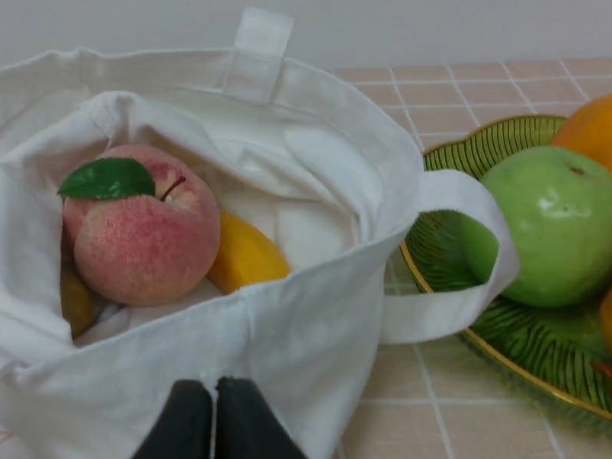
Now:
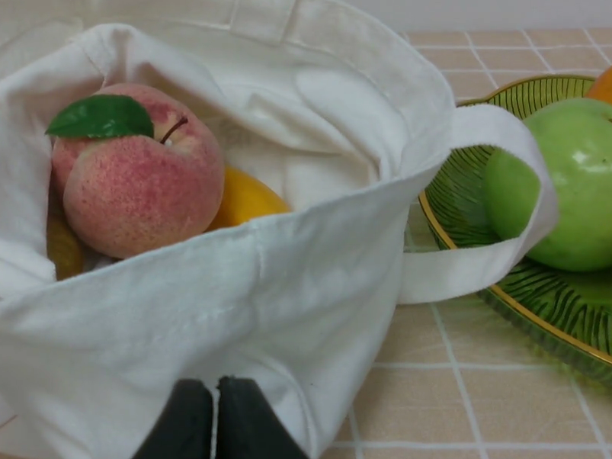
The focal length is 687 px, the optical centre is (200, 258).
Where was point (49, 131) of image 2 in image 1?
[61, 192]
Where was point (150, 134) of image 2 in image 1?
[152, 193]
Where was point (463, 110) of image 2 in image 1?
[430, 175]
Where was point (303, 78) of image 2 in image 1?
[290, 134]
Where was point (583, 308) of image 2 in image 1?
[552, 343]
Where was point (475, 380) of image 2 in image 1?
[453, 412]
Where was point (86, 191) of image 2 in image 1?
[95, 247]
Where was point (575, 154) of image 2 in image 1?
[540, 201]
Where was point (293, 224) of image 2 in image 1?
[279, 290]
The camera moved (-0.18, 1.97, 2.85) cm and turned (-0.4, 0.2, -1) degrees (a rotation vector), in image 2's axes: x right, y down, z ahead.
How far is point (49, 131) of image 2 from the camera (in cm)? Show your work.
In image 1: (61, 192)
Lens distortion: small
Without the rotation = (61, 192) rotated by (0.4, -0.2, 1) degrees = (60, 185)
Shift in y = 185 − 131 = 54 px
Pixels from centre = 185 − 258 = -73 px
Depth = (focal length × move down − pixels from centre × move ahead) / shift = (687 × 1.97 − (-73) × 2.85) / 54 = (1353.39 − (-208.05)) / 54 = 1561.44 / 54 = 28.9 cm
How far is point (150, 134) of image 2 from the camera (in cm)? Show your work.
In image 1: (152, 193)
Lens distortion: small
Without the rotation = (152, 193) rotated by (0.4, -0.2, 1) degrees = (151, 187)
Shift in y = 187 − 134 = 53 px
Pixels from centre = 187 − 258 = -71 px
Depth = (focal length × move down − pixels from centre × move ahead) / shift = (687 × 1.97 − (-71) × 2.85) / 53 = (1353.39 − (-202.35)) / 53 = 1555.74 / 53 = 29.4 cm
